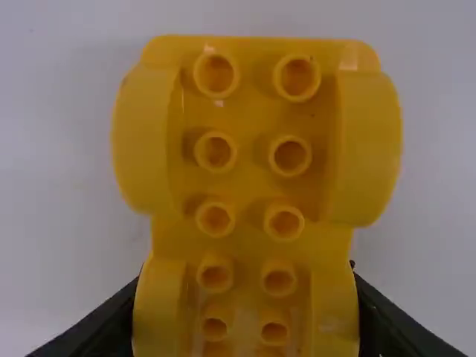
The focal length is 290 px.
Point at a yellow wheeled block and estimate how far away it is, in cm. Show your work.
Pixel: (256, 134)
Endpoints: (123, 196), (390, 196)
Apparent span = 390 - 123 = 267 px
True span ≈ 5.8 cm
Depth = focal length * true span / apparent span = 290 * 5.8 / 267 = 6.3 cm
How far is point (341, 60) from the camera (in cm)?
6.3
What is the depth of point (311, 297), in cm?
7.2
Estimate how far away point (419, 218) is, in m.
0.11
